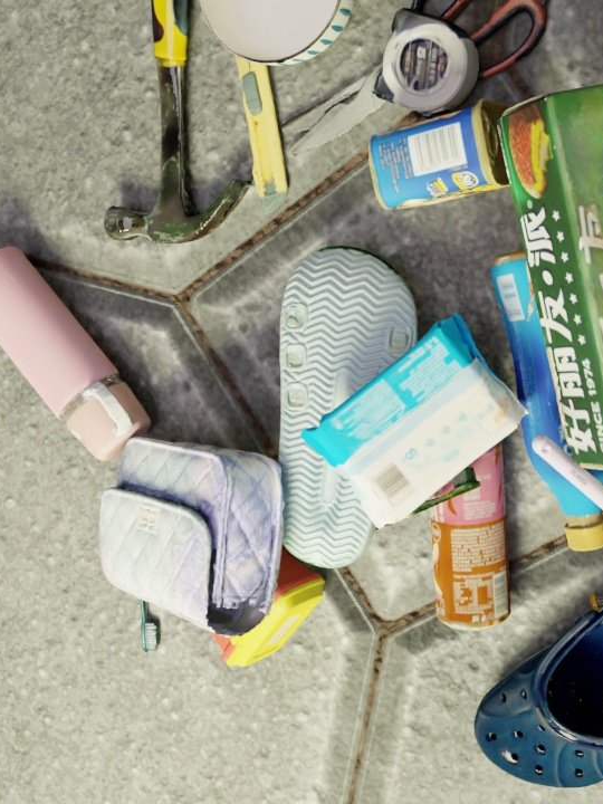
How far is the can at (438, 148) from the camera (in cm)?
70.8
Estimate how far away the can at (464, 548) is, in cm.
77.9
